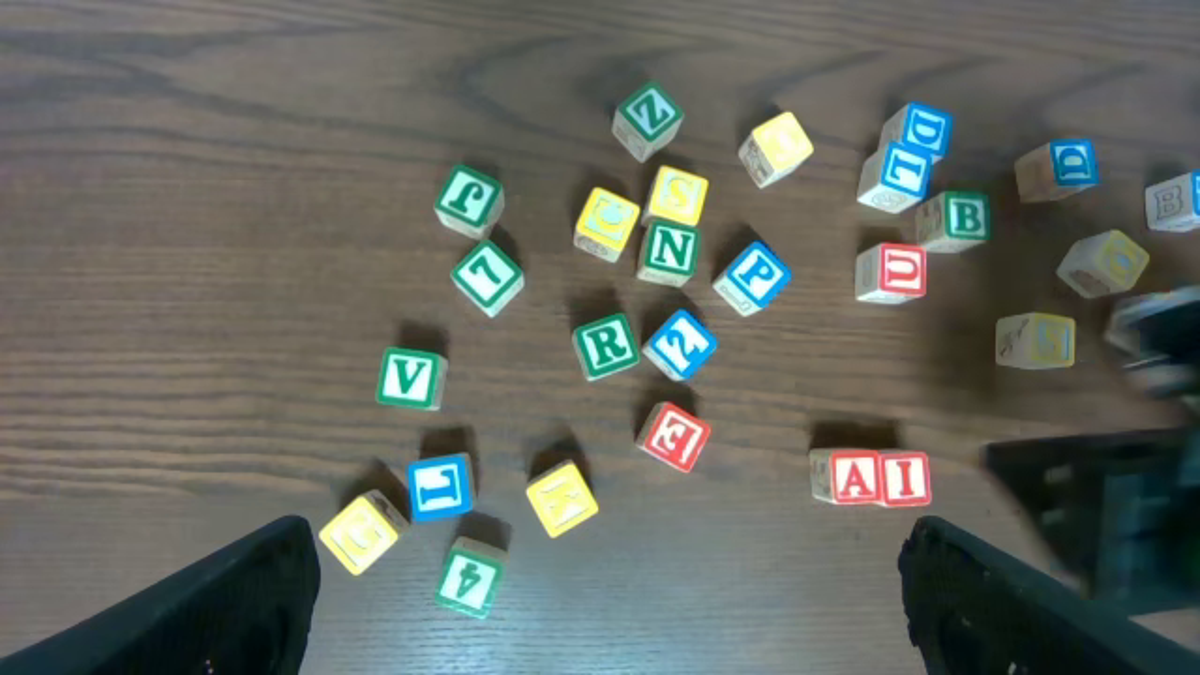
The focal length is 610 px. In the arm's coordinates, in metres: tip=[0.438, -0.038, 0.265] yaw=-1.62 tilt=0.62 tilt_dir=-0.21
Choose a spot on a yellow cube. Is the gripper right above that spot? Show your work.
Yellow cube: pixel (559, 495)
Where the gripper would land: (549, 469)
Gap right in the picture ≈ 0.006 m
Gap up in the picture ≈ -0.015 m
Picture right, in the arm's axes = (cos(yaw), sin(yaw)) = (cos(-1.62), sin(-1.62)) = (-0.049, -0.999)
Picture up, in the arm's axes = (-sin(yaw), cos(yaw)) = (0.999, -0.049)
Move = gap right × picture right + gap up × picture up = 0.006 × (-0.049, -0.999) + (-0.015) × (0.999, -0.049) = (-0.015, -0.005) m
New position = tip + move = (0.438, -0.038) + (-0.015, -0.005) = (0.423, -0.043) m
Distance to move = √((-0.015)² + (-0.005)²) = 0.016 m
Lined up (within 0.02 m)? 0.016 < 0.02, so yes
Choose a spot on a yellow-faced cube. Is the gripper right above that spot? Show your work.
Yellow-faced cube: pixel (681, 188)
Where the gripper would land: (549, 469)
Gap right in the picture ≈ 0.073 m
Gap up in the picture ≈ 0.163 m
Picture right, in the arm's axes = (cos(yaw), sin(yaw)) = (cos(-1.62), sin(-1.62)) = (-0.049, -0.999)
Picture up, in the arm's axes = (-sin(yaw), cos(yaw)) = (0.999, -0.049)
Move = gap right × picture right + gap up × picture up = 0.073 × (-0.049, -0.999) + 0.163 × (0.999, -0.049) = (0.159, -0.081) m
New position = tip + move = (0.438, -0.038) + (0.159, -0.081) = (0.597, -0.119) m
Distance to move = √(0.159² + (-0.081)²) = 0.178 m
Lined up (within 0.02 m)? 0.178 ≥ 0.02, so no
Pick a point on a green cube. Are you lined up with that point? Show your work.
Green cube: pixel (469, 207)
Where the gripper would land: (549, 469)
Gap right in the picture ≈ -0.049 m
Gap up in the picture ≈ 0.145 m
Picture right, in the arm's axes = (cos(yaw), sin(yaw)) = (cos(-1.62), sin(-1.62)) = (-0.049, -0.999)
Picture up, in the arm's axes = (-sin(yaw), cos(yaw)) = (0.999, -0.049)
Move = gap right × picture right + gap up × picture up = -0.049 × (-0.049, -0.999) + 0.145 × (0.999, -0.049) = (0.147, 0.042) m
New position = tip + move = (0.438, -0.038) + (0.147, 0.042) = (0.585, 0.004) m
Distance to move = √(0.147² + 0.042²) = 0.153 m
Lined up (within 0.02 m)? 0.153 ≥ 0.02, so no
